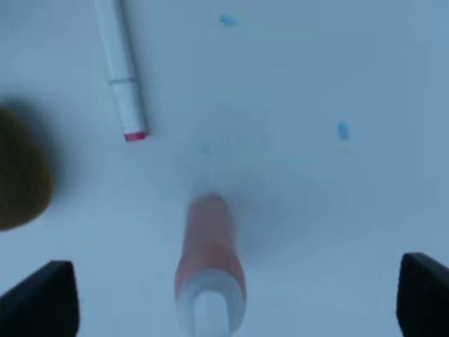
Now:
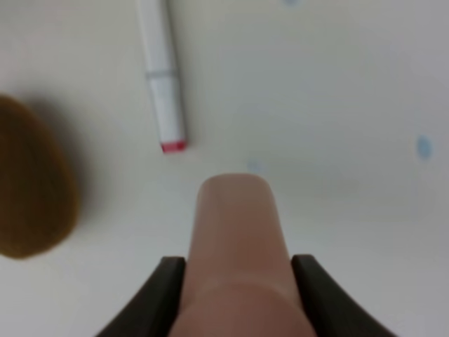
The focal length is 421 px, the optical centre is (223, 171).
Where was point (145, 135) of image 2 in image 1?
[111, 129]
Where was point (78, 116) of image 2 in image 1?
[54, 114]
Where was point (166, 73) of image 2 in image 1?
[127, 80]
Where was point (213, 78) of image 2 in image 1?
[165, 81]
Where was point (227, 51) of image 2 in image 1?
[176, 59]
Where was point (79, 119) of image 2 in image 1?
[56, 117]
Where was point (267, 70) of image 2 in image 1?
[209, 74]
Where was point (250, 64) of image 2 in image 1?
[195, 70]
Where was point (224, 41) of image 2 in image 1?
[172, 51]
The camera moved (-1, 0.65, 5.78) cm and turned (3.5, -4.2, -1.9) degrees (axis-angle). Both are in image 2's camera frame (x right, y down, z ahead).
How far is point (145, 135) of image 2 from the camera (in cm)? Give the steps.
In image 1: (111, 129)
Lens distortion: small
Without the rotation = (111, 129) rotated by (-3.5, 4.2, 1.9) degrees = (145, 152)
Disparity in y = 152 - 135 = 17 px
Pixels from centre = 152 - 171 = -19 px
Depth = (focal length × move down - pixels from centre × move ahead) / disparity = (421 × 0.65 - (-19) × 5.78) / 17 = (273.65 - (-109.82)) / 17 = 383.47 / 17 = 22.6 cm
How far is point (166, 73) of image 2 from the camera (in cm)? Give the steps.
In image 1: (127, 80)
Lens distortion: small
Without the rotation = (127, 80) rotated by (-3.5, 4.2, 1.9) degrees = (162, 105)
Disparity in y = 105 - 73 = 32 px
Pixels from centre = 105 - 171 = -66 px
Depth = (focal length × move down - pixels from centre × move ahead) / disparity = (421 × 0.65 - (-66) × 5.78) / 32 = (273.65 - (-381.48)) / 32 = 655.13 / 32 = 20.5 cm
